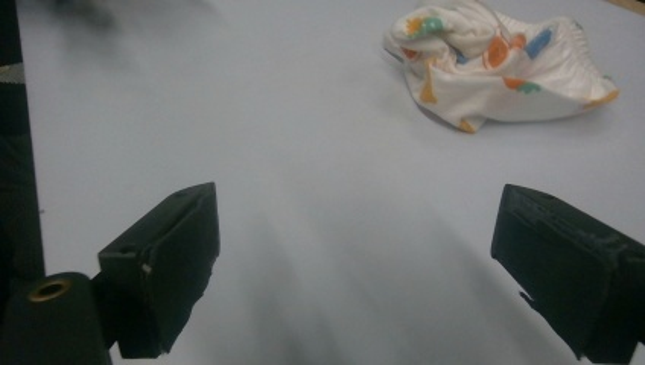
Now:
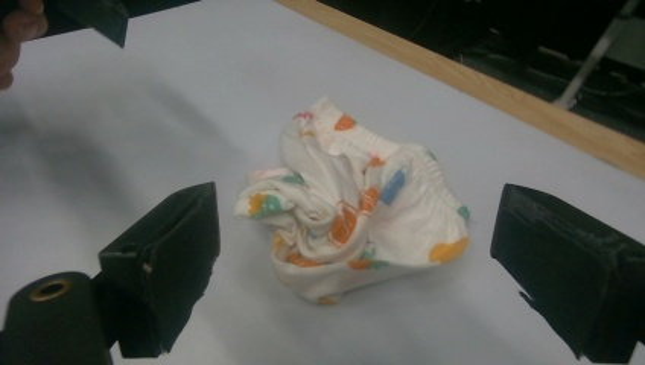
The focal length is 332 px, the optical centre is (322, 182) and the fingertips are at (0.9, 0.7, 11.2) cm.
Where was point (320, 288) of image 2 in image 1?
[466, 105]
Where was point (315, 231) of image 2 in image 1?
[472, 51]
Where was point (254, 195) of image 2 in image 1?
[413, 19]
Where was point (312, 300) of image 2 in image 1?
[453, 122]
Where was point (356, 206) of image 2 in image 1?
[509, 41]
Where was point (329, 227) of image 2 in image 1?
[487, 45]
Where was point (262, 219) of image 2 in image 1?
[415, 43]
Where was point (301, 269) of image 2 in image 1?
[459, 77]
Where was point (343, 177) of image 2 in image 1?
[496, 15]
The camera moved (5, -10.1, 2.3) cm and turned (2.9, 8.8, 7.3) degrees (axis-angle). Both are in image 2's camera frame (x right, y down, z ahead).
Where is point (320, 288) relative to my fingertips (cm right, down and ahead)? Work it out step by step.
In image 1: (466, 105)
Lens distortion: small
Corrected for the turn = (466, 105) rotated by (-2.9, -8.8, -7.3) degrees = (399, 112)
Parallax in y = 112 - 288 = -176 px
Pixels from centre = 112 - 182 = -70 px
Depth = (focal length · move down - pixels from centre · move ahead) / parallax = (332 · (-10.1) - (-70) · 2.3) / (-176) = (-3353.2 - (-161)) / (-176) = -3192.2 / (-176) = 18.1 cm
Right of the camera = (x - centre x) · depth / focal length = (320 - 322) · 18.1 / 332 = -0.1 cm
Down from the camera = (y - centre y) · depth / focal length = (288 - 182) · 18.1 / 332 = 5.8 cm
Offset = (right, down, depth) - fingertips = (-0.1, 5.8, 18.1) - (0.9, 0.7, 11.2) = (-1.0, 5.1, 6.9) cm
Between the fingers? no
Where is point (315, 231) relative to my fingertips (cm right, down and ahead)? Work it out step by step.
In image 1: (472, 51)
Lens distortion: small
Corrected for the turn = (472, 51) rotated by (-2.9, -8.8, -7.3) degrees = (397, 63)
Parallax in y = 63 - 231 = -168 px
Pixels from centre = 63 - 182 = -119 px
Depth = (focal length · move down - pixels from centre · move ahead) / parallax = (332 · (-10.1) - (-119) · 2.3) / (-168) = (-3353.2 - (-273.7)) / (-168) = -3079.5 / (-168) = 18.3 cm
Right of the camera = (x - centre x) · depth / focal length = (315 - 322) · 18.3 / 332 = -0.4 cm
Down from the camera = (y - centre y) · depth / focal length = (231 - 182) · 18.3 / 332 = 2.7 cm
Offset = (right, down, depth) - fingertips = (-0.4, 2.7, 18.3) - (0.9, 0.7, 11.2) = (-1.3, 2.0, 7.1) cm
Between the fingers? no
